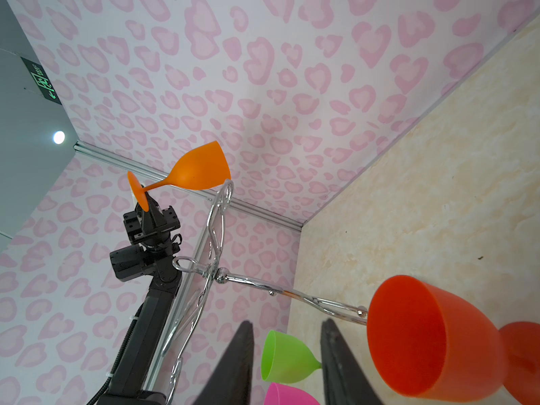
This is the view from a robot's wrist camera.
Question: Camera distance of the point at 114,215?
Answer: 0.885 meters

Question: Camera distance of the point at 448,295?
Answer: 0.173 meters

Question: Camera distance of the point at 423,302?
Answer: 0.200 meters

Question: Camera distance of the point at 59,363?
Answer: 0.689 meters

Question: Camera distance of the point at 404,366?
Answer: 0.189 meters

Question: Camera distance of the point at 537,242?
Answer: 0.230 meters

